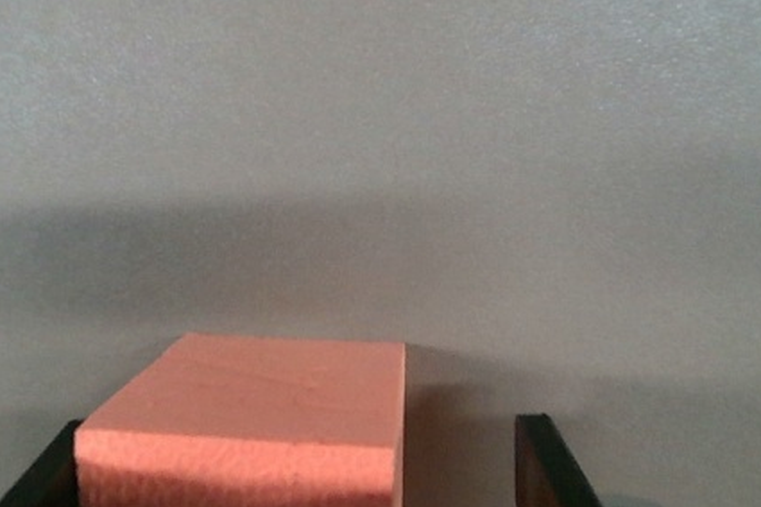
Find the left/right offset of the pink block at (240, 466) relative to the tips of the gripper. 0.010 m to the left, more or less.
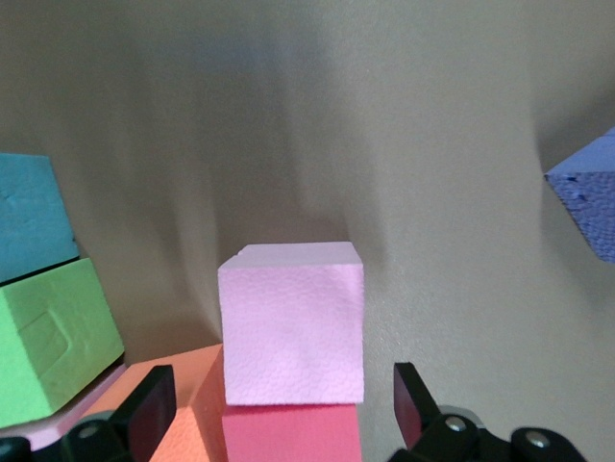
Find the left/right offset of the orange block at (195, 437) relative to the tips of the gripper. 0.039 m to the left, more or less.
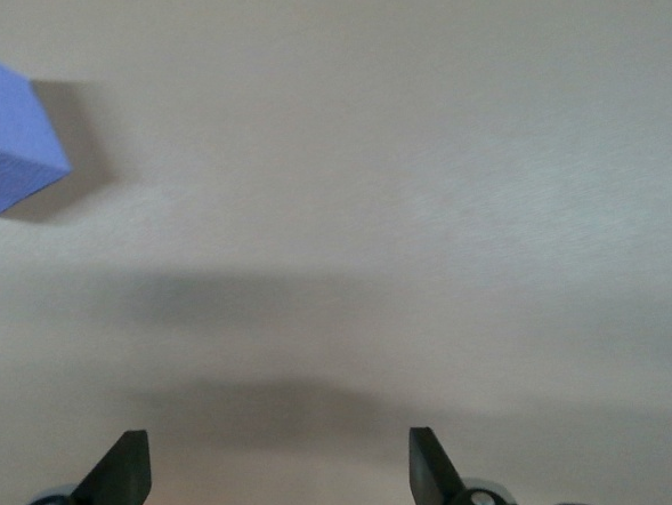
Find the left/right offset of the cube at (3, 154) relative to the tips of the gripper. 0.137 m to the left, more or less.
